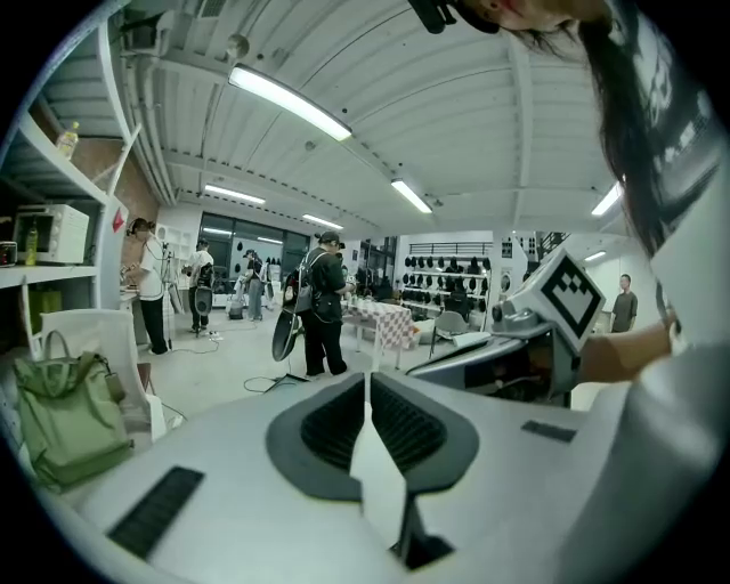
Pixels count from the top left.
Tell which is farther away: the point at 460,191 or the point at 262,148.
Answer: The point at 460,191
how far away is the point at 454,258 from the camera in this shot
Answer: 3.45 metres
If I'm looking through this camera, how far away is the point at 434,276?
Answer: 3.72 metres
